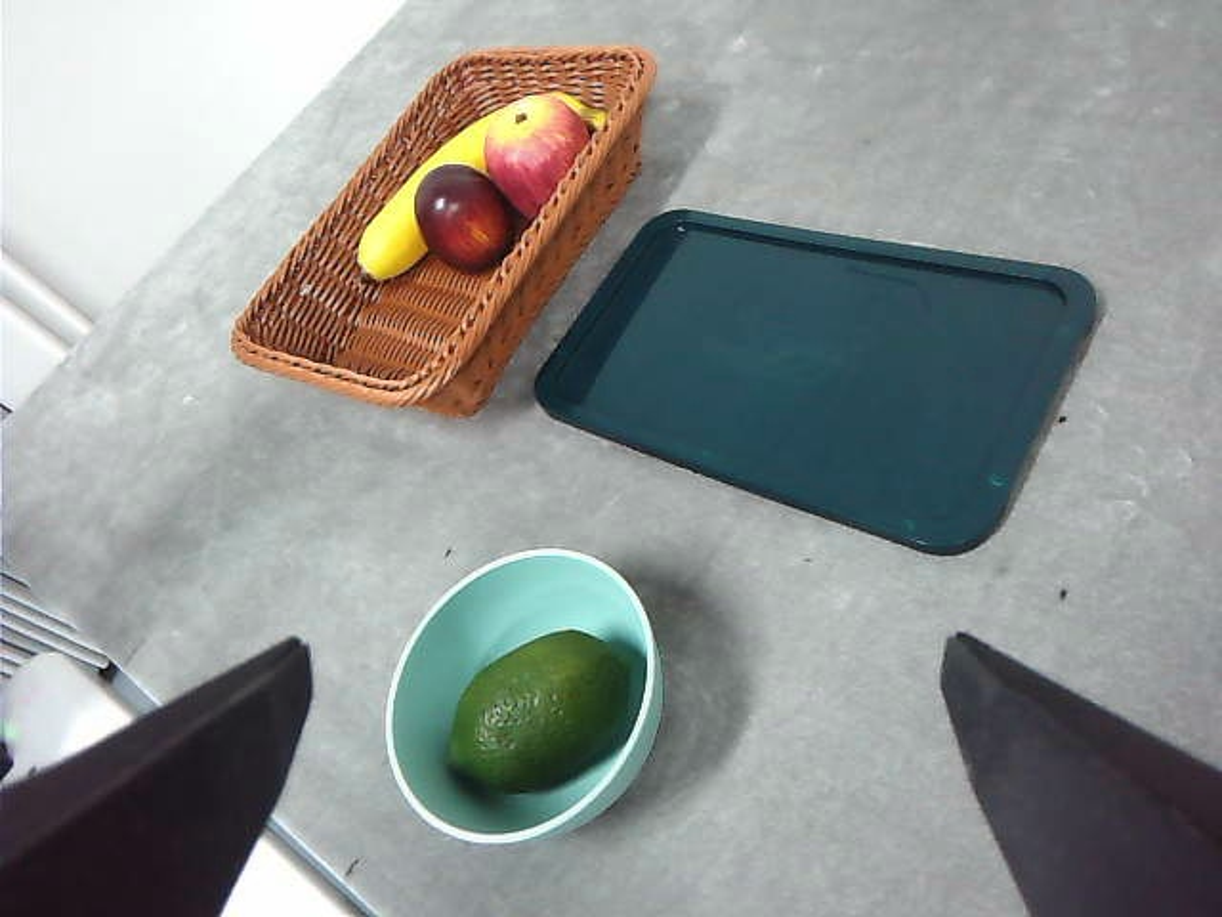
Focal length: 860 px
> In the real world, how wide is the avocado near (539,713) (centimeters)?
5.6 centimeters
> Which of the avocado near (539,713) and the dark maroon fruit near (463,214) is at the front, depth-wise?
the avocado
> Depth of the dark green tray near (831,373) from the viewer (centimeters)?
44.1 centimeters
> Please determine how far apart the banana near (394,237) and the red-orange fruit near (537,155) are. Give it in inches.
4.7 inches
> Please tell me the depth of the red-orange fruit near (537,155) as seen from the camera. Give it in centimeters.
53.0 centimeters
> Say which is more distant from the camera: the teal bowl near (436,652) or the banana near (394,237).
the banana
